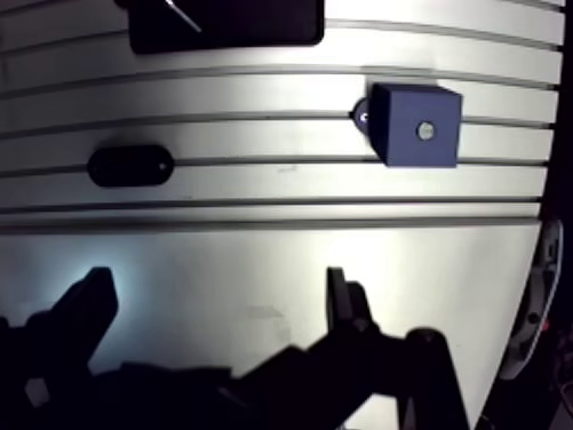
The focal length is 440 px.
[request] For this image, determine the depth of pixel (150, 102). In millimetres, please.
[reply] 451 millimetres.
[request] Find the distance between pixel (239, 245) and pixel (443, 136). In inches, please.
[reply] 10.2 inches.
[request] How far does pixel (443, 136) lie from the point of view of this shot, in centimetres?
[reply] 40.4 centimetres.
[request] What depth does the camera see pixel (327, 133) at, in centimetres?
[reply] 47.2 centimetres.
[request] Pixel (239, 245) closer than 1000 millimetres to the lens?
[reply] Yes.
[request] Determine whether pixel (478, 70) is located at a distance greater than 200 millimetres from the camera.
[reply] Yes.
